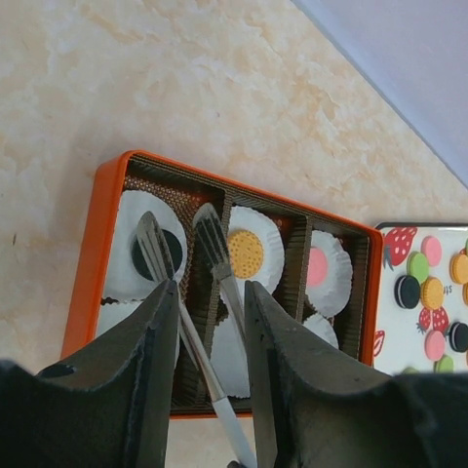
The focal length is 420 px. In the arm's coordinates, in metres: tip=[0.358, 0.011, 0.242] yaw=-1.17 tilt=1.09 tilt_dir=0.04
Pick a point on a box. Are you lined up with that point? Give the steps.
Box: pixel (82, 278)
Going straight down, the gripper lands at: (50, 283)
Offset right in the picture: about 0.020 m
Offset up in the picture: about 0.003 m
Picture right, in the arm's axes = (cos(yaw), sin(yaw)) = (cos(-1.17), sin(-1.17)) = (0.390, -0.921)
Picture up, in the arm's axes = (-sin(yaw), cos(yaw)) = (0.921, 0.390)
Move = offset right * picture right + offset up * picture up = 0.020 * (0.390, -0.921) + 0.003 * (0.921, 0.390) = (0.011, -0.017) m
Target = tip + move = (0.358, 0.011) + (0.011, -0.017) = (0.369, -0.006) m
Length of the move = sqrt(0.011^2 + (-0.017)^2) = 0.02025 m
Lined up (within 0.02 m)? 0.02025 >= 0.02, so no
